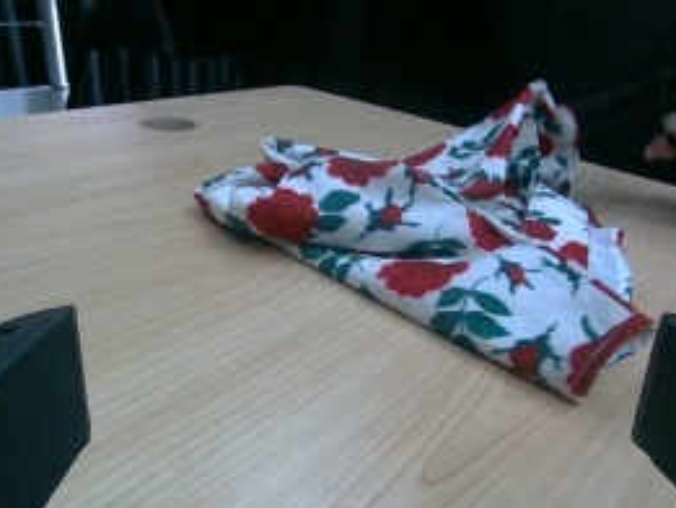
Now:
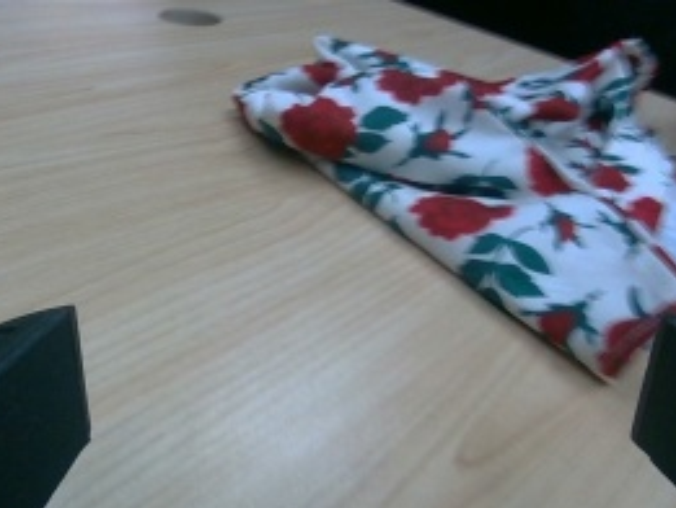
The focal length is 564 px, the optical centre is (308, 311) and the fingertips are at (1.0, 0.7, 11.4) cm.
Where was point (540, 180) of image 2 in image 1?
[483, 237]
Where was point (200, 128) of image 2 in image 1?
[179, 216]
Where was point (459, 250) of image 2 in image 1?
[429, 305]
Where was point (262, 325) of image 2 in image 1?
[242, 377]
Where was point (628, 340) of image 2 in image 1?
[591, 362]
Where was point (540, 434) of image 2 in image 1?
[498, 453]
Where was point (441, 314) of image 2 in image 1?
[403, 358]
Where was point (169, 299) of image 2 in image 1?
[157, 361]
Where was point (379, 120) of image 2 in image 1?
[336, 203]
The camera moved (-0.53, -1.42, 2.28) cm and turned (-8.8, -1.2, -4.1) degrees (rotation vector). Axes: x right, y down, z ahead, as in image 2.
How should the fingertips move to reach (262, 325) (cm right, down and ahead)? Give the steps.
Match in image 1: (242, 377)
Lens distortion: small
Without the rotation = (242, 377) rotated by (8.8, 1.2, 4.1) degrees = (253, 286)
Shift in y = 286 − 325 = -39 px
Pixels from centre = 286 − 311 = -25 px
Depth = (focal length × move down − pixels from centre × move ahead) / shift = (564 × (-1.42) − (-25) × 2.28) / (-39) = (-800.88 − (-57)) / (-39) = -743.88 / (-39) = 19.1 cm
Right of the camera = (x − centre x) × depth / focal length = (262 − 308) × 19.1 / 564 = -1.6 cm
Down from the camera = (y − centre y) × depth / focal length = (325 − 311) × 19.1 / 564 = 0.5 cm
From the fingertips = (right, down, depth) − fingertips = (-1.6, 0.5, 19.1) − (1.0, 0.7, 11.4) = (-2.6, -0.2, 7.7) cm
If I closed now, would that point be between the fingertips? no
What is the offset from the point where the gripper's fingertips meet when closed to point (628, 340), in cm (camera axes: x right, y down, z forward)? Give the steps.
Match in image 1: (591, 362)
Lens distortion: small
Without the rotation = (591, 362) rotated by (8.8, 1.2, 4.1) degrees = (603, 296)
Shift in y = 296 − 340 = -44 px
Pixels from centre = 296 − 311 = -15 px
Depth = (focal length × move down − pixels from centre × move ahead) / shift = (564 × (-1.42) − (-15) × 2.28) / (-44) = (-800.88 − (-34.2)) / (-44) = -766.68 / (-44) = 17.4 cm
Right of the camera = (x − centre x) × depth / focal length = (628 − 308) × 17.4 / 564 = 9.9 cm
Down from the camera = (y − centre y) × depth / focal length = (340 − 311) × 17.4 / 564 = 0.9 cm
From the fingertips = (right, down, depth) − fingertips = (9.9, 0.9, 17.4) − (1.0, 0.7, 11.4) = (8.9, 0.2, 6.0) cm
If I closed now, would that point be between the fingertips? no
